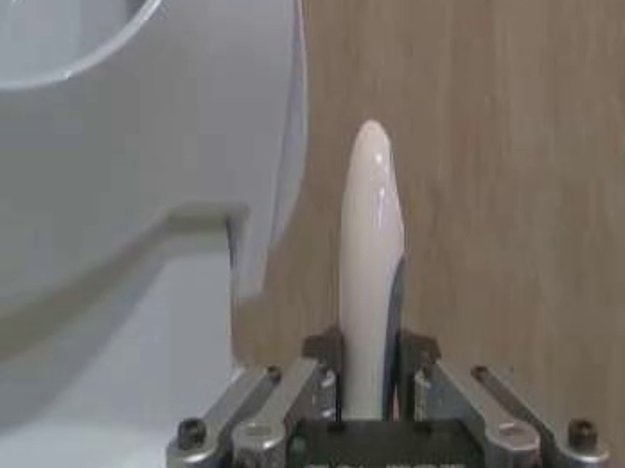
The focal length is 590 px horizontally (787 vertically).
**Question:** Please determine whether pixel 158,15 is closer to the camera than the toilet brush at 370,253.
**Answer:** no

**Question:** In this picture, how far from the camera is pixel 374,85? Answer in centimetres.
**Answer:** 68.0cm

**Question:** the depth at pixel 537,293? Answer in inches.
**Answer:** 23.0in

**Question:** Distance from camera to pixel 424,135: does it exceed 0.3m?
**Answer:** yes

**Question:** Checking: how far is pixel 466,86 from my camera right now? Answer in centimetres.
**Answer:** 61.8cm

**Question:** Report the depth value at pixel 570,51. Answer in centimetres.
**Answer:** 55.7cm

